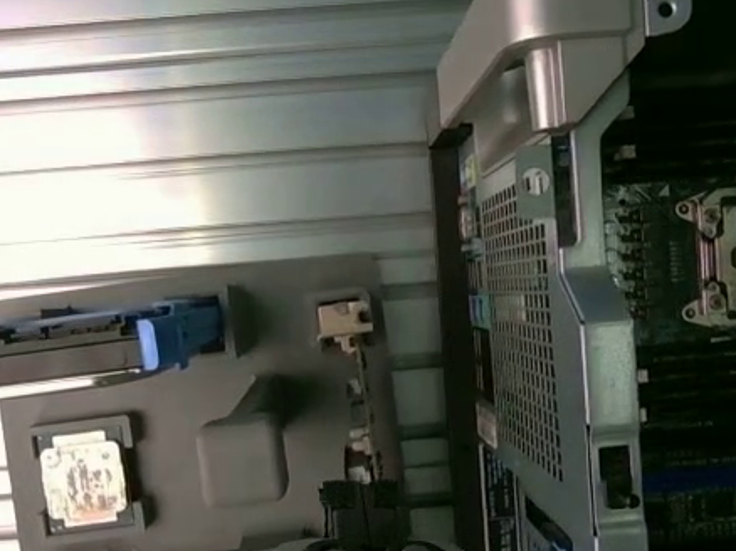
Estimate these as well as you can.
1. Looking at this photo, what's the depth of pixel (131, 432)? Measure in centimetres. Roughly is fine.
The camera is 35 centimetres from pixel (131, 432).
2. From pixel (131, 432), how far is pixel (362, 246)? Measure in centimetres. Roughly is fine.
Straight line: 16 centimetres.
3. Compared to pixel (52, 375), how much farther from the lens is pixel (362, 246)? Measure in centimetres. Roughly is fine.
Close to 16 centimetres.
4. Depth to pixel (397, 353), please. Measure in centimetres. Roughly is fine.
Depth: 37 centimetres.
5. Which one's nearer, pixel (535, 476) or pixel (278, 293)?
Pixel (535, 476), it seems.
